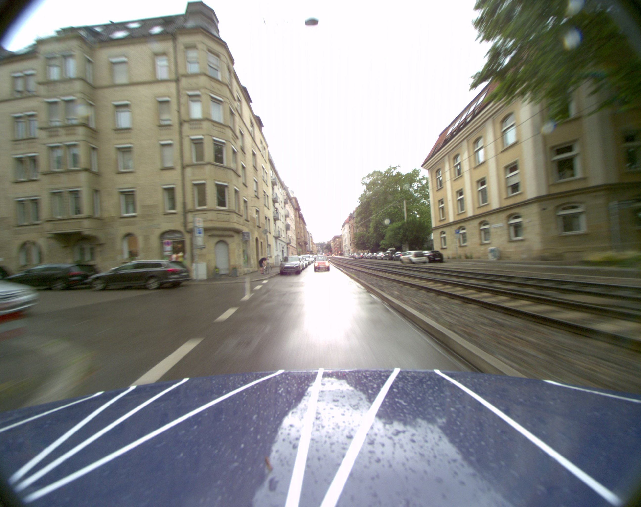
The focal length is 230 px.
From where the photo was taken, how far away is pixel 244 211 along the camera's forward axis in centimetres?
1990

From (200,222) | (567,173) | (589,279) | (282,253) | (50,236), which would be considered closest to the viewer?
(589,279)

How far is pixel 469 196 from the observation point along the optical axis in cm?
2436

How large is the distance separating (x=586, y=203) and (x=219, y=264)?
25723 mm

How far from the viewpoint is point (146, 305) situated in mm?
7892

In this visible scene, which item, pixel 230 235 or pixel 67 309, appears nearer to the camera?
pixel 67 309

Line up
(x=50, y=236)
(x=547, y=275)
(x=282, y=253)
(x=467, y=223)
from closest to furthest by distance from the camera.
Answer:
(x=547, y=275)
(x=50, y=236)
(x=467, y=223)
(x=282, y=253)

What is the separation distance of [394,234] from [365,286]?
36.3 m

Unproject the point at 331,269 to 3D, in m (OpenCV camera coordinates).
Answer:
(0.79, 1.13, 18.54)

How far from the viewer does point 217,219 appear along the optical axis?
16.0m

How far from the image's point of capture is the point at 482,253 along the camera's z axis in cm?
2284

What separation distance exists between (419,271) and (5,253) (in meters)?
29.7

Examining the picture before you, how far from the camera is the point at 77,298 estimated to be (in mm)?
9503

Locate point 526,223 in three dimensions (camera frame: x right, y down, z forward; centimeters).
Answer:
(1622, -261, 1786)

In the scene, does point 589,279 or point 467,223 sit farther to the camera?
point 467,223

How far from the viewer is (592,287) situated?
6194 mm

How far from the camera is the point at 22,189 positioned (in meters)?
16.7

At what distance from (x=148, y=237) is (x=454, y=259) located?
2704 centimetres

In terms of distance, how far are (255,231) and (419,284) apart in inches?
695

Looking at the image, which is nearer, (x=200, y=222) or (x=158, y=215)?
(x=200, y=222)

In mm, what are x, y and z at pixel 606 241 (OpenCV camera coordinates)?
(18428, -940, 14540)

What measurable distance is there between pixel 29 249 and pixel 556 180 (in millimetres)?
40131

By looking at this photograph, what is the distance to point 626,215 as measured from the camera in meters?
14.5
